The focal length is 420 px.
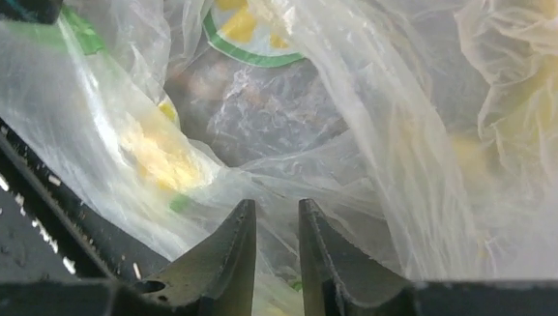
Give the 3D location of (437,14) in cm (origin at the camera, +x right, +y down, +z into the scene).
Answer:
(6.0, -5.4, 15.7)

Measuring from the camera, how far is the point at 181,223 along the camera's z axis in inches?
6.33

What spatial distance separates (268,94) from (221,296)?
0.105 m

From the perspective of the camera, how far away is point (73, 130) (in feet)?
0.521

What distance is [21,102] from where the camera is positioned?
0.530ft

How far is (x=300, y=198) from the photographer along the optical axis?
0.530 ft

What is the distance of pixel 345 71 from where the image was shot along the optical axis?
0.158 m

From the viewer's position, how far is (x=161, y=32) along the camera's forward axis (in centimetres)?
15.8

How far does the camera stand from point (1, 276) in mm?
165

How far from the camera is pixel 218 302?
0.212 feet

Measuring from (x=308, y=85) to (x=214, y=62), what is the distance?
0.038 m

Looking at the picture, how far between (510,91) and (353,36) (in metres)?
0.064

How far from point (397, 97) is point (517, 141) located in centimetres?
5.0

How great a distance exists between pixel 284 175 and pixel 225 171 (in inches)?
0.89

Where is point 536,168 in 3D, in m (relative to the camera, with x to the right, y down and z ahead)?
(0.100, 0.004, 0.161)

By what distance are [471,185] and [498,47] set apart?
5.3cm

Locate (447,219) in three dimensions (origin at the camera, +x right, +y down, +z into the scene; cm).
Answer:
(6.4, 2.3, 15.7)

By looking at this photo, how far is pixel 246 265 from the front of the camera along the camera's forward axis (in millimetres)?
109
